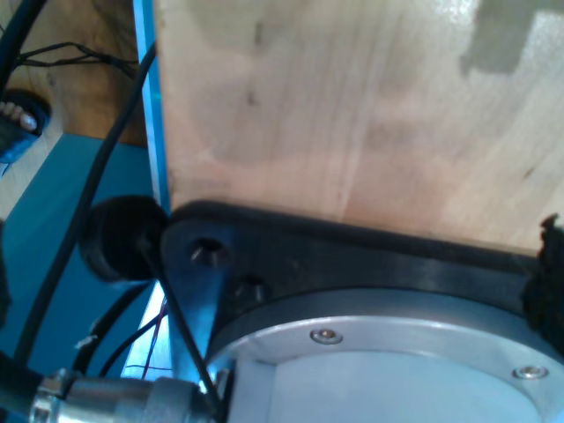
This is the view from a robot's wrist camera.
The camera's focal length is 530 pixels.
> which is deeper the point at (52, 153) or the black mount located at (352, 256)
The point at (52, 153) is the more distant one.
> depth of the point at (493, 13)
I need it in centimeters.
The depth is 9.2 centimeters.
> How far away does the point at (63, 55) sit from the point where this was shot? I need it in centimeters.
I'd estimate 128.1 centimeters.
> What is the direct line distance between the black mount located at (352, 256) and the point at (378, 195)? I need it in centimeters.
My estimate is 1.8 centimeters.
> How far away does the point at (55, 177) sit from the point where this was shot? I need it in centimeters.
138.5 centimeters or so.
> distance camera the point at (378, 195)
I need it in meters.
Around 0.125 meters.
